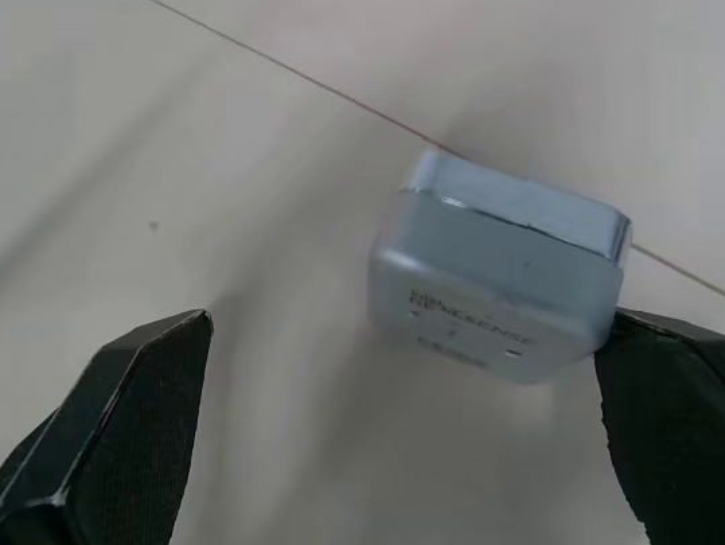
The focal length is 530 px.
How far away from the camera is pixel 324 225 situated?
5.12 inches

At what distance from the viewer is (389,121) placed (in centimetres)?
14.6

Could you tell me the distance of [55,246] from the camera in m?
0.125

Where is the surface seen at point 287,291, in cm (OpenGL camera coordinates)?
(-1.7, -0.4, -12.2)

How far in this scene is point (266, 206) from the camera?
13.2 centimetres

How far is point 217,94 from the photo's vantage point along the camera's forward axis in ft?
0.485

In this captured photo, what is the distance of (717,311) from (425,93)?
91mm

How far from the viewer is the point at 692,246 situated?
0.127 metres

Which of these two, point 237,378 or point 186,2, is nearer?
point 237,378

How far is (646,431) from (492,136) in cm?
9.0

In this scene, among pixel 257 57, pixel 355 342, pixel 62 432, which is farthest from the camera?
pixel 257 57

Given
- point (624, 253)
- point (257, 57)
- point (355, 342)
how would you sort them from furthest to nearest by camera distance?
point (257, 57)
point (355, 342)
point (624, 253)

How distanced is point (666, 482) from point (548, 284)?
1.26 inches

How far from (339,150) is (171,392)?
0.084m

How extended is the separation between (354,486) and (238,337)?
0.132ft

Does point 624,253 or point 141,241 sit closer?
point 624,253

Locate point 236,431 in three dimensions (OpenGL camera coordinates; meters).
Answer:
(-0.026, -0.033, -0.107)

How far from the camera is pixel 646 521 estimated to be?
7.6 centimetres

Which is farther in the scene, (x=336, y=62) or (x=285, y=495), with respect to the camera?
(x=336, y=62)

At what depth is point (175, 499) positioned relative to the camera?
0.076 metres

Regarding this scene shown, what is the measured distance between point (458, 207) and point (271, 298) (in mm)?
50

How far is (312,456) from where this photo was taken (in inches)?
4.16

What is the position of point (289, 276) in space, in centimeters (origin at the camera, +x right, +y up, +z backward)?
(-1.7, -0.1, -12.3)
